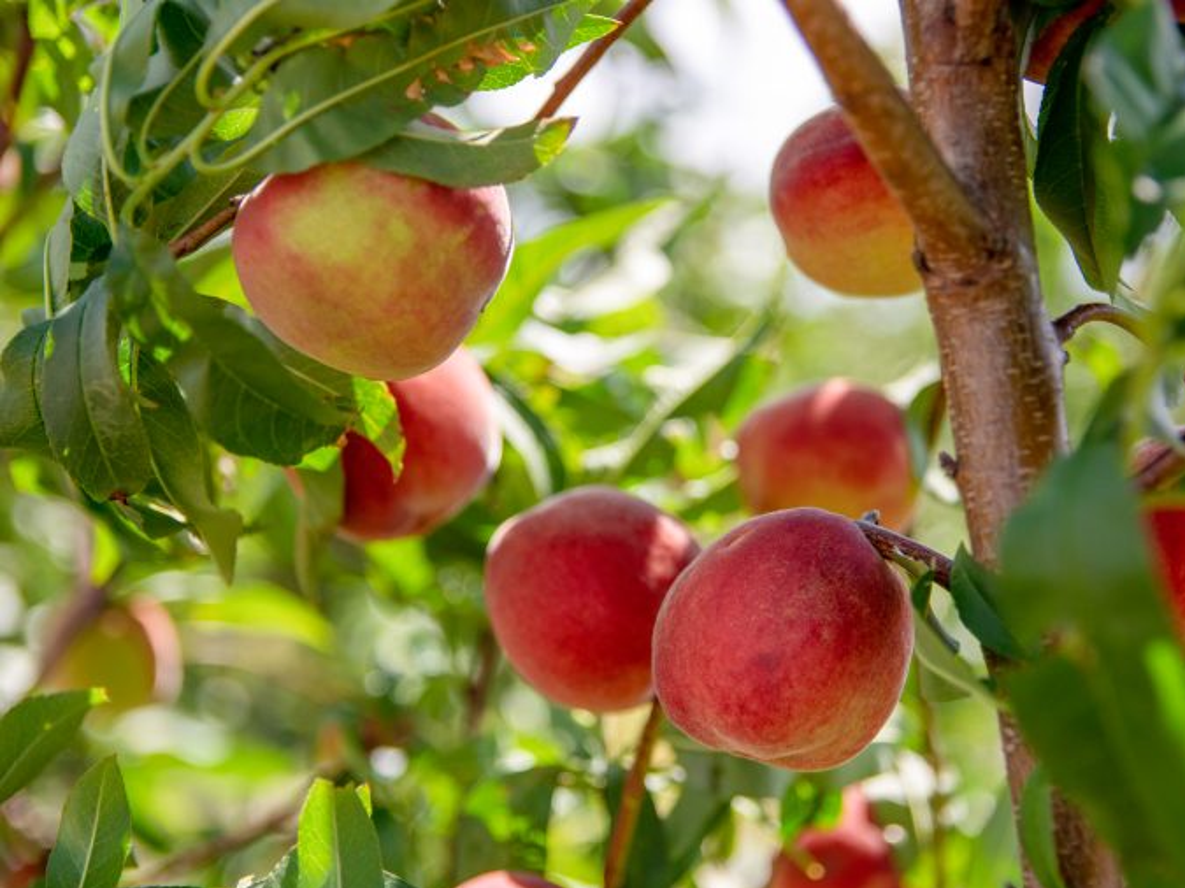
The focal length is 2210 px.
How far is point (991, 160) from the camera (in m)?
0.612
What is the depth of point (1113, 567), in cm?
44.1
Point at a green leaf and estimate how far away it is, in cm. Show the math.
Position in the image: (1080, 167)
Edge pixels: (1073, 34), (1101, 290)
Span in pixels = sqrt((1101 - 1073)**2 + (290 - 34)**2) = 258 px
Real span ~ 7.6 cm
Distance from the camera = focal length * real span / span in pixels = 2210 * 7.6 / 258 = 65.1 cm
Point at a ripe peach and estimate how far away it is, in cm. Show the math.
Position in the image: (371, 265)
Edge pixels: (234, 255), (504, 272)
Span in pixels = sqrt((504 - 234)**2 + (272 - 255)**2) = 271 px
Real span ~ 7.8 cm
Distance from the camera = focal length * real span / span in pixels = 2210 * 7.8 / 271 = 63.6 cm
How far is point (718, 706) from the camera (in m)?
0.647
